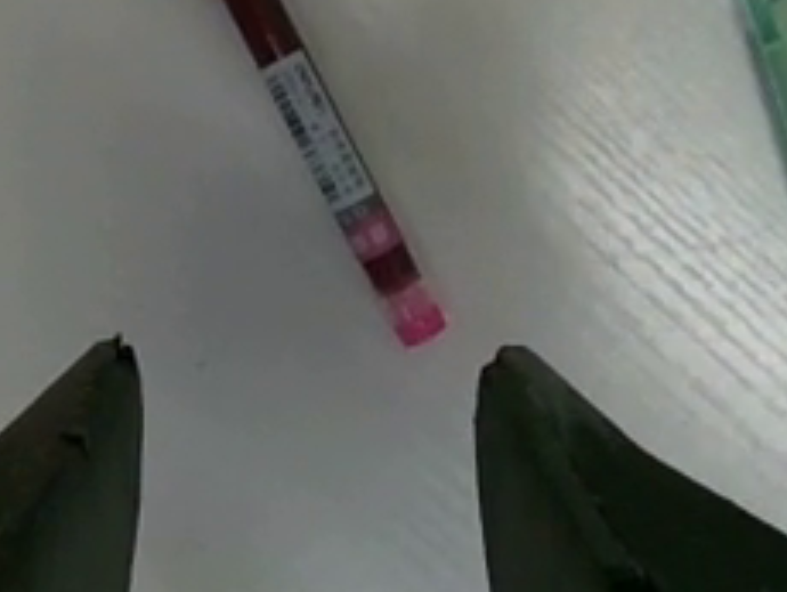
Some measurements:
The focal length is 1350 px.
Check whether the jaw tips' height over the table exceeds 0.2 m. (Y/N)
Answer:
N
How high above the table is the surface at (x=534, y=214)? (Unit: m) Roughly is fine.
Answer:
0.00 m
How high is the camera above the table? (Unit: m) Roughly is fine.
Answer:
0.25 m
